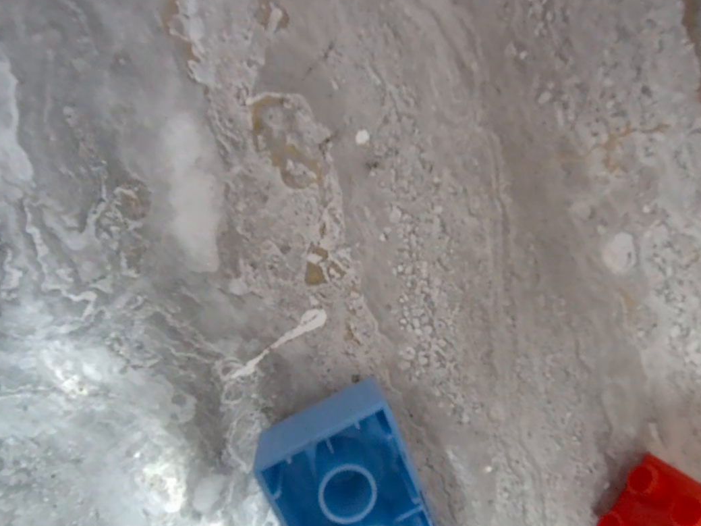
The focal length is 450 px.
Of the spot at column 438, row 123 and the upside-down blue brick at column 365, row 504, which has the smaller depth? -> The upside-down blue brick at column 365, row 504.
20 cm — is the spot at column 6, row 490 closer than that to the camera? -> Yes
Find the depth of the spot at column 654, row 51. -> It's roughly 12.3 cm from the lens.
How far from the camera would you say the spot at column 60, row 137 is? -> Estimated at 10.7 cm.
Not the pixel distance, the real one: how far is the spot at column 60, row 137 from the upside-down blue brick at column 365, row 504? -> roughly 10.2 cm
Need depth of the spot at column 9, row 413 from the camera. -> 10.7 cm.
